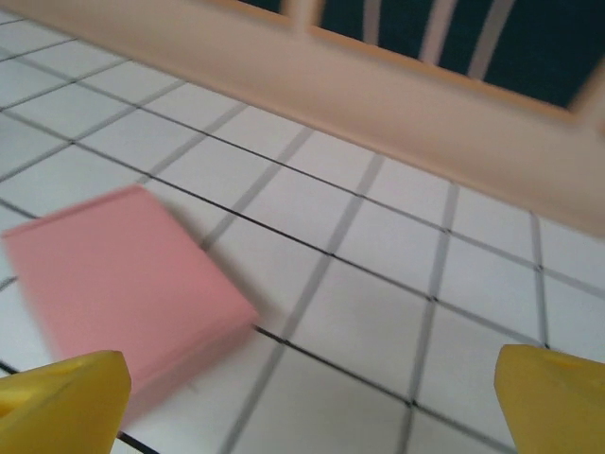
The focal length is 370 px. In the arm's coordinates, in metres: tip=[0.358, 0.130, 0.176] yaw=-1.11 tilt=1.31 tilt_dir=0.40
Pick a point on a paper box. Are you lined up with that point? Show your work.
Paper box: pixel (118, 279)
Where the gripper would land, going straight down: below the picture
Gap right in the picture ≈ -0.105 m
Gap up in the picture ≈ 0.118 m
Picture right, in the arm's axes = (cos(yaw), sin(yaw)) = (cos(-1.11), sin(-1.11)) = (0.445, -0.896)
Picture up, in the arm's axes = (-sin(yaw), cos(yaw)) = (0.896, 0.445)
Move = gap right × picture right + gap up × picture up = -0.105 × (0.445, -0.896) + 0.118 × (0.896, 0.445) = (0.059, 0.147) m
Target = tip + move = (0.358, 0.130) + (0.059, 0.147) = (0.417, 0.277) m
Length of the move = √(0.059² + 0.147²) = 0.158 m
Lined up (within 0.02 m)? 0.158 ≥ 0.02, so no
